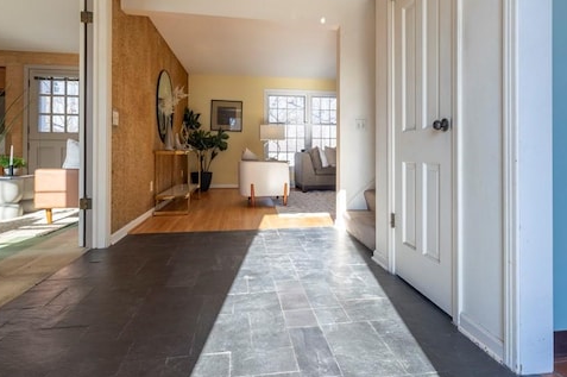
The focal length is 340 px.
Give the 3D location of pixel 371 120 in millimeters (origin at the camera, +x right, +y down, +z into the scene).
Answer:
(916, -710, 3449)

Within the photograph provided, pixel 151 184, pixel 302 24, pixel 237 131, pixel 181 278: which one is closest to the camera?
pixel 181 278

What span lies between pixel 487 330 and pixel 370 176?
227 centimetres

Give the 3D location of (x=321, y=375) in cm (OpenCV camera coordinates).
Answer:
(13, 63, 115)

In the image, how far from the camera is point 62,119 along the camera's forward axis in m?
5.75

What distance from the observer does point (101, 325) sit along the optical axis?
1507 millimetres

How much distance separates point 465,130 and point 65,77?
21.1 feet

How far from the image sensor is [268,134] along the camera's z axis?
6492 mm

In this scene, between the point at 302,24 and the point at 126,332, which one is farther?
the point at 302,24

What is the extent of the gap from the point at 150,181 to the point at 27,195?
5.81 feet

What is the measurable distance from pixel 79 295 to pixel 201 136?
4.84 m

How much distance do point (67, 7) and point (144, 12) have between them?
158 centimetres

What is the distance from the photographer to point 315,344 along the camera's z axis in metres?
1.34

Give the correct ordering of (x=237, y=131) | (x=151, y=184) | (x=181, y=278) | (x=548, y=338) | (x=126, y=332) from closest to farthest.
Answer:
(x=548, y=338) → (x=126, y=332) → (x=181, y=278) → (x=151, y=184) → (x=237, y=131)

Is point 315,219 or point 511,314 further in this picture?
point 315,219

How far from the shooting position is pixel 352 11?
3.38 meters

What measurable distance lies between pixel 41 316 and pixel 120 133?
6.06 feet

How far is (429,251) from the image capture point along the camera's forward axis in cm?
171

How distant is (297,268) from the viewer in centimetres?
223

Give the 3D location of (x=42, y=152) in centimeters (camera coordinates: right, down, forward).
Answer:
(-407, -61, 571)

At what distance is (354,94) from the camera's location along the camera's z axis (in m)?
3.38

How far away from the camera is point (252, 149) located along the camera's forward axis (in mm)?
7388

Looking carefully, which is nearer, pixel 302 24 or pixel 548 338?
pixel 548 338
